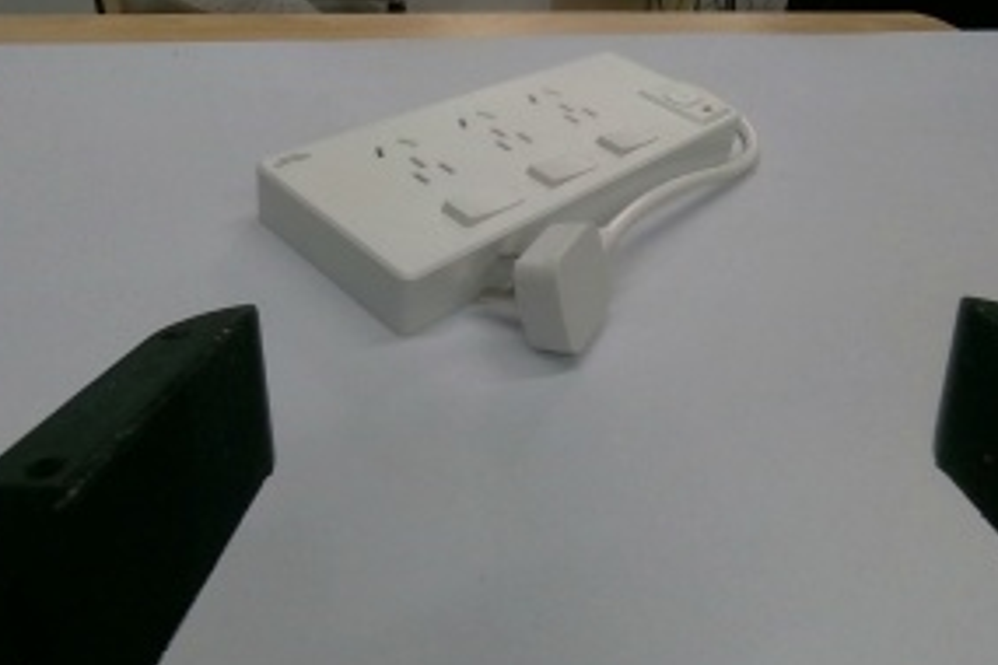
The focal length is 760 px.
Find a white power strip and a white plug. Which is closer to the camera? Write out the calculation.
White power strip: pixel (411, 201), depth ≈ 27.0 cm
White plug: pixel (562, 274), depth ≈ 23.9 cm
Depths: 23.9 < 27.0
Closer: white plug
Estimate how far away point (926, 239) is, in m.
0.35
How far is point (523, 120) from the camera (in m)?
0.33
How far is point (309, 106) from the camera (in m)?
0.37
